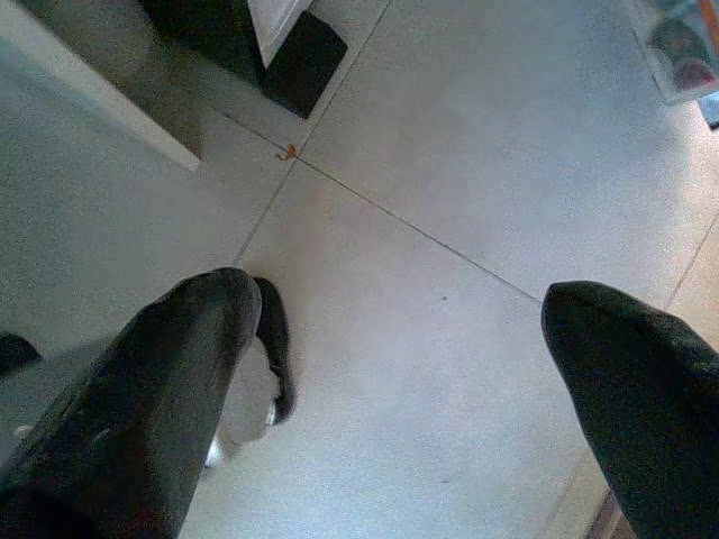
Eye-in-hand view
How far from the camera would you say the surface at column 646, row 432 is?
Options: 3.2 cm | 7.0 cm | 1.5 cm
7.0 cm
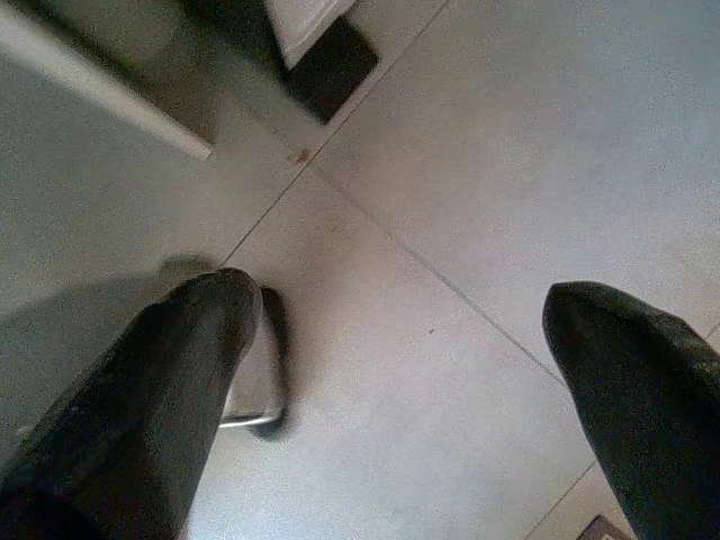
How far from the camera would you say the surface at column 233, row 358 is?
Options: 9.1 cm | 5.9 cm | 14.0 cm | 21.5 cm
9.1 cm
